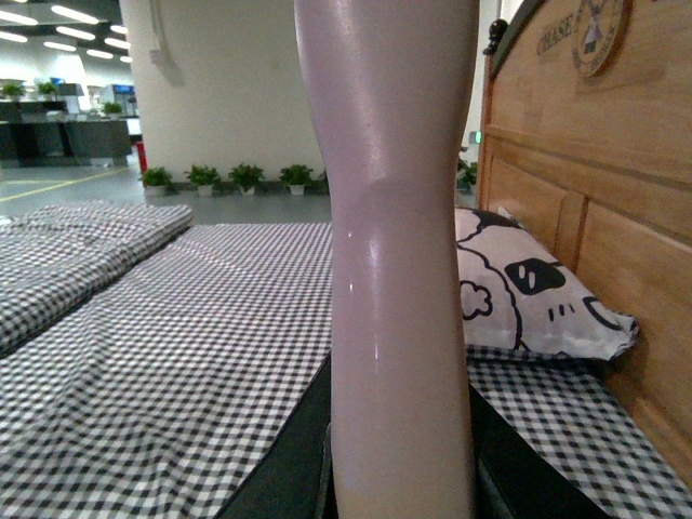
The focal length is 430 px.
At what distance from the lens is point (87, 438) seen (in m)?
0.570

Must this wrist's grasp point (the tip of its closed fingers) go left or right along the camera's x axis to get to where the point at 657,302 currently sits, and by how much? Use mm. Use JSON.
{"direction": "right", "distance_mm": 400}

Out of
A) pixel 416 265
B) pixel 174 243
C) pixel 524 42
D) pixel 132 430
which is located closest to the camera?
pixel 416 265

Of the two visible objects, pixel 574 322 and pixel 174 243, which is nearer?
pixel 574 322

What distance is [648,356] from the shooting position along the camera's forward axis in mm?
574

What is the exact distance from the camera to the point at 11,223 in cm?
137.6

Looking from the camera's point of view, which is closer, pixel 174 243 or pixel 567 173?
pixel 567 173

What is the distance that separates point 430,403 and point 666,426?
63.1 cm

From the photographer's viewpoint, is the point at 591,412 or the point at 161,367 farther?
the point at 161,367

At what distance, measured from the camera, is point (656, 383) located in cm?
55.6

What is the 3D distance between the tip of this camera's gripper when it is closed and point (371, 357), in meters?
0.030

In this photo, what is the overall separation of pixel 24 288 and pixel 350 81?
3.486 feet

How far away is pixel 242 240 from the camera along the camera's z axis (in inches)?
56.91

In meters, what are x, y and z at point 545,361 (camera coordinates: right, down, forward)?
(0.339, 0.166, 0.728)

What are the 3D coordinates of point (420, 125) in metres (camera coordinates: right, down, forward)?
(0.014, -0.026, 0.082)

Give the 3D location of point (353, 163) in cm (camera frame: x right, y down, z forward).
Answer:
(0.1, -1.9, 8.4)

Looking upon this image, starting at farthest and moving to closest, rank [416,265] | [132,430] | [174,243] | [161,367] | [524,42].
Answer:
[174,243], [524,42], [161,367], [132,430], [416,265]

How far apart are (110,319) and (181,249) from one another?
1.587ft

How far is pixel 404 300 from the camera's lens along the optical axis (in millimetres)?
73

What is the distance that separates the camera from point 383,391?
7.0 cm

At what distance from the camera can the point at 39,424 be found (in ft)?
1.948

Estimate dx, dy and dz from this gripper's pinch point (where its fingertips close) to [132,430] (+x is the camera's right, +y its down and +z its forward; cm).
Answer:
(-29.8, 20.5, 48.0)

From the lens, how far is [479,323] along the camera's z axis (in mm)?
674

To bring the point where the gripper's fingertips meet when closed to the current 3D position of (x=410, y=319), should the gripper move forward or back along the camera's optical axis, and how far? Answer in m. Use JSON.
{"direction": "back", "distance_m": 0.028}

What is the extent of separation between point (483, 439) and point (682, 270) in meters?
0.581

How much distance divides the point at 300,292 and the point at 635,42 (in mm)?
778
